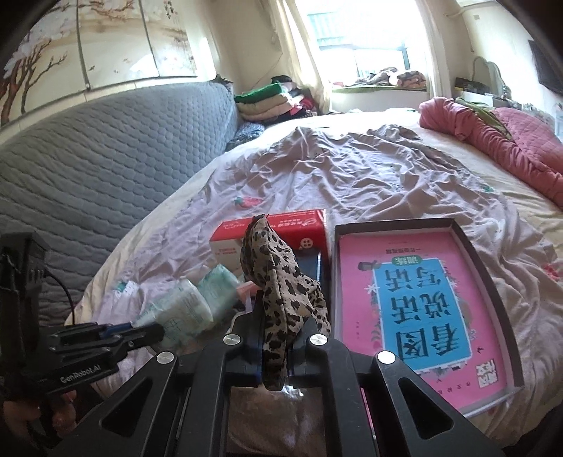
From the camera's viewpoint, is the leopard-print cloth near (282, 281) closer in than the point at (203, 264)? Yes.
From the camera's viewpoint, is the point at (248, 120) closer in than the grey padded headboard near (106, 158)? No.
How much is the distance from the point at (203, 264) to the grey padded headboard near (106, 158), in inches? 23.4 inches.
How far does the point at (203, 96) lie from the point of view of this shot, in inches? 47.6 inches.
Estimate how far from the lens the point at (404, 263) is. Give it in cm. 28.3 centimetres.
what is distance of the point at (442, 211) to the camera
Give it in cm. 34.8 centimetres.
